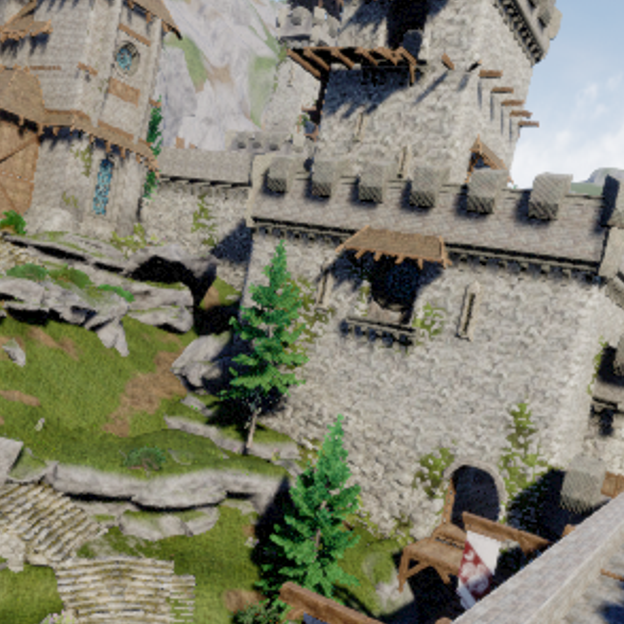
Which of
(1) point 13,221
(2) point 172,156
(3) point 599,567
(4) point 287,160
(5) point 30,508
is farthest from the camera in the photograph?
(2) point 172,156

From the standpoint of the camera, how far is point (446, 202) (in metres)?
33.5

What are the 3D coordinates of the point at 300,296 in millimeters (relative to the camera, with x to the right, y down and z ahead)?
(-560, -746, 38164)

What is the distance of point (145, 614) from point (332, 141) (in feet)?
101

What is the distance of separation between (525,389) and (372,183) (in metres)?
13.0

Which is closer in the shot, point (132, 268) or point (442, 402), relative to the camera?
point (442, 402)

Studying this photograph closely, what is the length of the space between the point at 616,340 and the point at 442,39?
2023cm

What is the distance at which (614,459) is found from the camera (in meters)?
32.6

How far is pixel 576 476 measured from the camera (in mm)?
27245

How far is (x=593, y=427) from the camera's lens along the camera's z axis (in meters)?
33.2

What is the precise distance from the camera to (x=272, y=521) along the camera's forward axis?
101 ft

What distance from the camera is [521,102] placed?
43.7 metres

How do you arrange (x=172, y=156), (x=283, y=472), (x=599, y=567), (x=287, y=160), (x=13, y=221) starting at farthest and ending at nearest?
(x=172, y=156)
(x=13, y=221)
(x=287, y=160)
(x=283, y=472)
(x=599, y=567)

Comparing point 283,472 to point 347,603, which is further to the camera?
point 283,472

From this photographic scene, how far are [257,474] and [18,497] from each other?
9.98m

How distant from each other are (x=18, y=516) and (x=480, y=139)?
33062mm

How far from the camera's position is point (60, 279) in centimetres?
4151

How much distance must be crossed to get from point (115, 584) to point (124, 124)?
3280cm

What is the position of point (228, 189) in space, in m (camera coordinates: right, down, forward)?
(-6.92, -10.04, 59.31)

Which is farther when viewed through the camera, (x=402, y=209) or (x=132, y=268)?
(x=132, y=268)

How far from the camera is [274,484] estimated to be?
102 ft

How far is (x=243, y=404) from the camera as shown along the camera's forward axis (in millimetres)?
38450

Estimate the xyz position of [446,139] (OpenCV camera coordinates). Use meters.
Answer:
(7.94, -9.88, 40.37)
